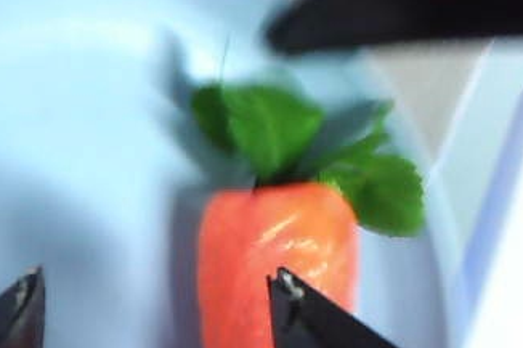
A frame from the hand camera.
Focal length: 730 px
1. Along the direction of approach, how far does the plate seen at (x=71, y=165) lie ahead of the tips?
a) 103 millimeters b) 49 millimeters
a
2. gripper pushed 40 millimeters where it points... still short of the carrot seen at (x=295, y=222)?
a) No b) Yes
b
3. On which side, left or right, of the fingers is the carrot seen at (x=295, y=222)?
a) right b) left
a
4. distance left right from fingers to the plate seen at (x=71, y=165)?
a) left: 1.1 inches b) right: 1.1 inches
a
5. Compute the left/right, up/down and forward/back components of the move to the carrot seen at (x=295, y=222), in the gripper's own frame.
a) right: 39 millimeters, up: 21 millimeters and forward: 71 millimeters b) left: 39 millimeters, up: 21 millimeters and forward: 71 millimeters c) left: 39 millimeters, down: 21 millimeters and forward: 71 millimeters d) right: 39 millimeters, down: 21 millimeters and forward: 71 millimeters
d
